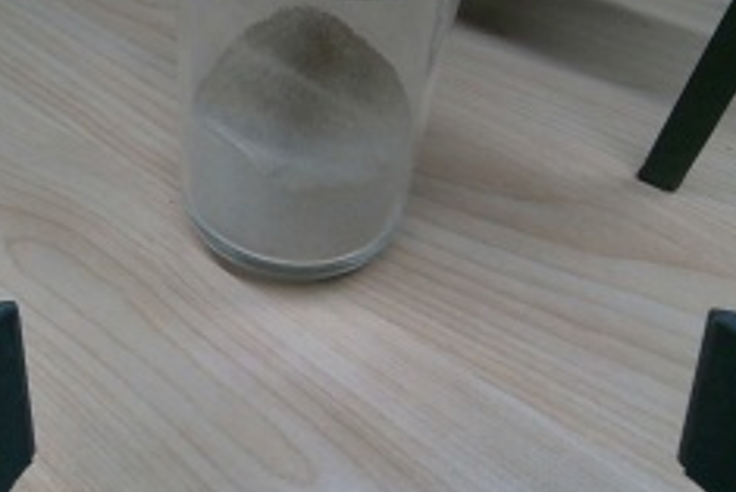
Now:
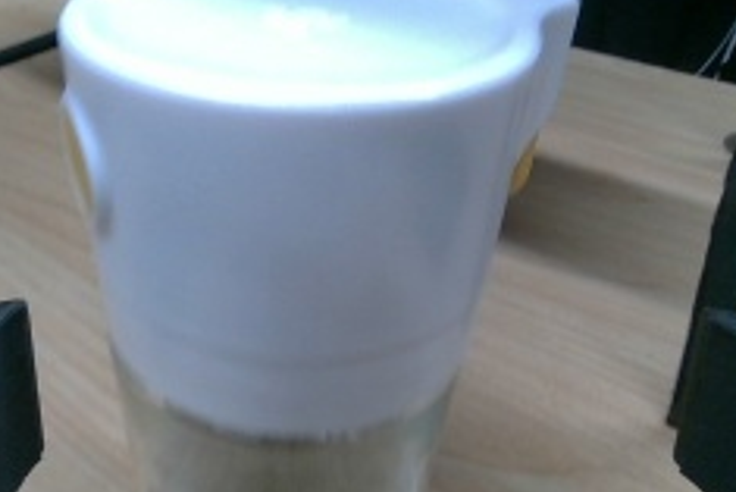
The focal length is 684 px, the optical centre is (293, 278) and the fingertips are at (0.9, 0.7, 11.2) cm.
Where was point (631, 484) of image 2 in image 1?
[598, 212]
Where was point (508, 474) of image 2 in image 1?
[493, 197]
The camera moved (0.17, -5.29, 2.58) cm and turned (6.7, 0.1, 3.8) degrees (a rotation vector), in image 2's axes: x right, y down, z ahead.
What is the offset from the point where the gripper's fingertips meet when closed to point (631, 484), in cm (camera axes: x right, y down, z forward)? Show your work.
Same point in image 1: (598, 212)
Lens distortion: small
Without the rotation = (598, 212) rotated by (-6.7, -0.1, -3.8) degrees = (592, 272)
Parallax in y = 272 − 484 = -212 px
Pixels from centre = 272 − 278 = -6 px
Depth = (focal length × move down − pixels from centre × move ahead) / parallax = (684 × (-5.29) − (-6) × 2.58) / (-212) = (-3618.36 − (-15.48)) / (-212) = -3602.88 / (-212) = 17.0 cm
Right of the camera = (x − centre x) × depth / focal length = (631 − 293) × 17.0 / 684 = 8.4 cm
Down from the camera = (y − centre y) × depth / focal length = (484 − 278) × 17.0 / 684 = 5.1 cm
From the fingertips = (right, down, depth) − fingertips = (8.4, 5.1, 17.0) − (0.9, 0.7, 11.2) = (7.5, 4.4, 5.8) cm
If I closed now, would that point be between the fingertips? no
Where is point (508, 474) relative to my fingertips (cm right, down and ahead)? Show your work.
Same point in image 1: (493, 197)
Lens distortion: small
Without the rotation = (493, 197) rotated by (-6.7, -0.1, -3.8) degrees = (487, 264)
Parallax in y = 264 − 474 = -210 px
Pixels from centre = 264 − 278 = -14 px
Depth = (focal length × move down − pixels from centre × move ahead) / parallax = (684 × (-5.29) − (-14) × 2.58) / (-210) = (-3618.36 − (-36.12)) / (-210) = -3582.24 / (-210) = 17.1 cm
Right of the camera = (x − centre x) × depth / focal length = (508 − 293) × 17.1 / 684 = 5.4 cm
Down from the camera = (y − centre y) × depth / focal length = (474 − 278) × 17.1 / 684 = 4.9 cm
From the fingertips = (right, down, depth) − fingertips = (5.4, 4.9, 17.1) − (0.9, 0.7, 11.2) = (4.5, 4.2, 5.9) cm
If I closed now, would that point be between the fingertips? no
